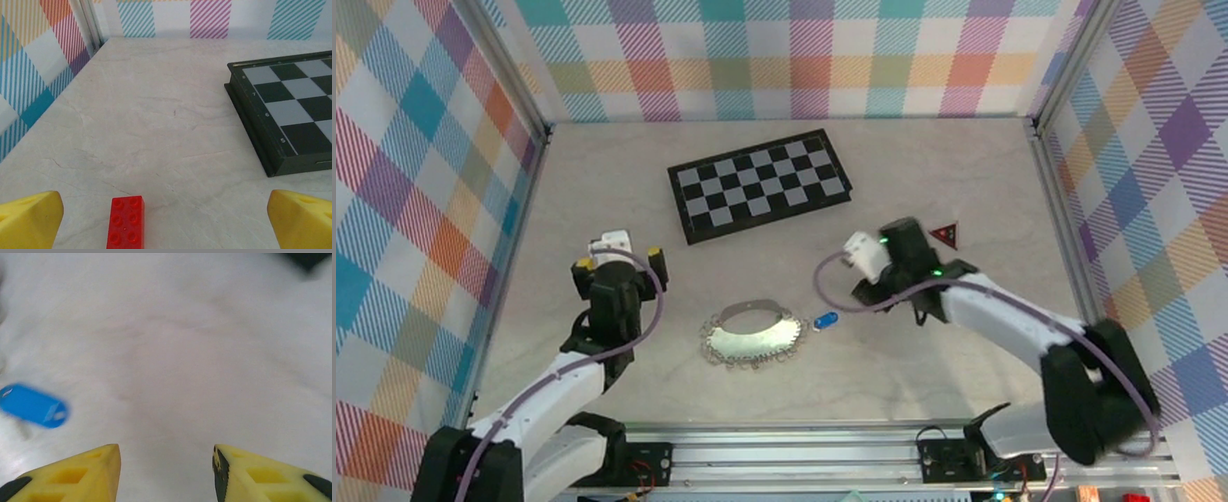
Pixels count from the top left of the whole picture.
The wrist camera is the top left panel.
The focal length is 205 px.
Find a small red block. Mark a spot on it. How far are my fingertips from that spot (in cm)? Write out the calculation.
Where the fingertips would meet: at (164, 202), depth ≈ 9.3 cm
Small red block: at (126, 223), depth ≈ 19.4 cm
Forward = object depth − fingertip depth = 19.4 − 9.3 = 10.1 cm
Right of the fingertips ≈ -3.6 cm
Down from the fingertips ≈ 5.9 cm
Distance = √(forward² + right² + down²) = √(10.1² + (-3.6)² + 5.9²) = 12.2 cm
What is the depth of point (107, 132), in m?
0.304
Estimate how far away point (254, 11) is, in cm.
42.8
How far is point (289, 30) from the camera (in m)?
0.437
